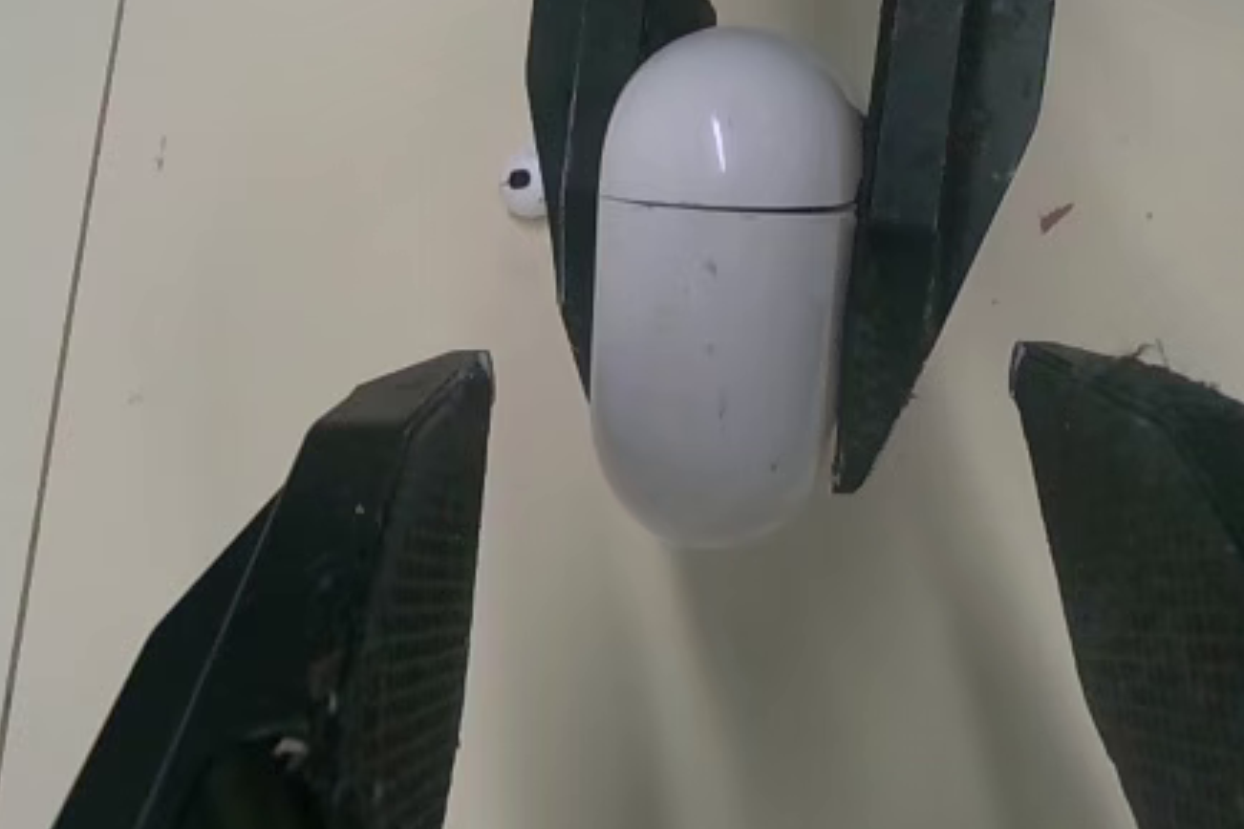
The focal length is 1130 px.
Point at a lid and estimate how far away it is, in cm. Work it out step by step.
Position in the image: (732, 121)
Edges: (611, 119), (858, 119)
Apparent size = 858 − 611 = 247 px
True size ≈ 2.2 cm
Depth = focal length × true size / apparent size = 1130 × 2.2 / 247 = 10.1 cm
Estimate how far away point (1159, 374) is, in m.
0.086
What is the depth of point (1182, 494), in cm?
7.3
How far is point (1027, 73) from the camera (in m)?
0.102
